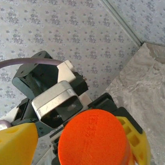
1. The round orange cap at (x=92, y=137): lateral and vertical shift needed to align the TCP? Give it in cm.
0.7 centimetres to the left; 1.6 centimetres down
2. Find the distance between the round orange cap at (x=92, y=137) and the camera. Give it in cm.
10.7 centimetres
